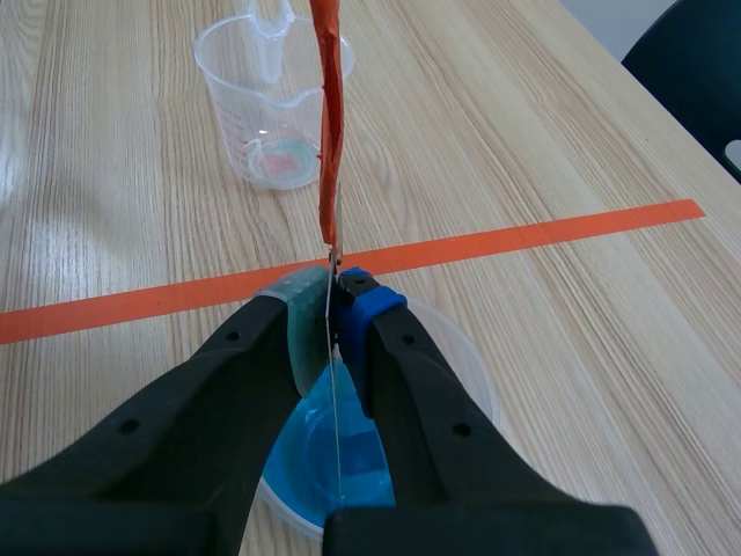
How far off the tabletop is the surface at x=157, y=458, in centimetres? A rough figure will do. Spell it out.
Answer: eighteen centimetres
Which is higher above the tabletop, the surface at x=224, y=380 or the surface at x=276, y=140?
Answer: the surface at x=224, y=380
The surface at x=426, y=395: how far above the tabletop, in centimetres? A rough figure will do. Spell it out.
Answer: eighteen centimetres
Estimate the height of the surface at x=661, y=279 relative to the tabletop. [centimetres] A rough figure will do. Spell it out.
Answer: zero centimetres
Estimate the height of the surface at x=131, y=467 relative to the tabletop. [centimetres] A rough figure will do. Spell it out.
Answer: eighteen centimetres
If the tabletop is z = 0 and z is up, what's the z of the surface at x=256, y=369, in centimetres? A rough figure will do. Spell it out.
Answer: sixteen centimetres
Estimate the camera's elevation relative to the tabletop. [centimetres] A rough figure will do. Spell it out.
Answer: twenty-five centimetres
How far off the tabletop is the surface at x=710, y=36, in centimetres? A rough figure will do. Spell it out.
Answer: three centimetres
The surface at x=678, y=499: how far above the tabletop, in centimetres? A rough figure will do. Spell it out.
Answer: zero centimetres
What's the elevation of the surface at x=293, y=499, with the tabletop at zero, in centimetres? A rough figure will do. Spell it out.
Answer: two centimetres
